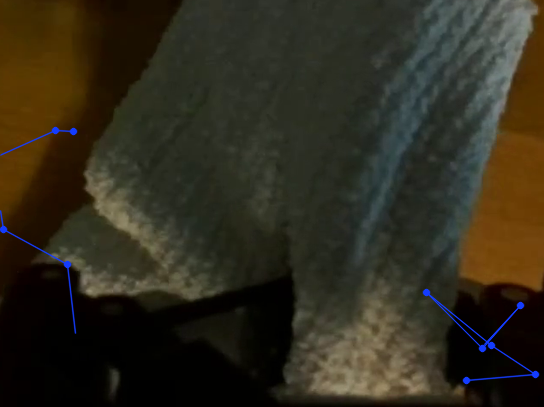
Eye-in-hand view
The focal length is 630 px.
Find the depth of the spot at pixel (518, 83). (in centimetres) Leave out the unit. 22.0
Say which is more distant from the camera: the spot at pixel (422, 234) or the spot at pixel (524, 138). spot at pixel (524, 138)
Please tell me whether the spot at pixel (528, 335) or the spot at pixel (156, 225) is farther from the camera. spot at pixel (156, 225)
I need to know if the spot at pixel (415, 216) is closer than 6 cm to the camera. No
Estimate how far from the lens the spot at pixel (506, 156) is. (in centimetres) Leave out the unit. 22.7
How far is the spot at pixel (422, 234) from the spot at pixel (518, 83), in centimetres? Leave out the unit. 11.8
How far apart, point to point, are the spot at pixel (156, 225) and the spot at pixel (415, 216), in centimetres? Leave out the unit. 6.0
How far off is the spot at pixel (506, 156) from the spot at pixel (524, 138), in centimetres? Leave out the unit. 0.9
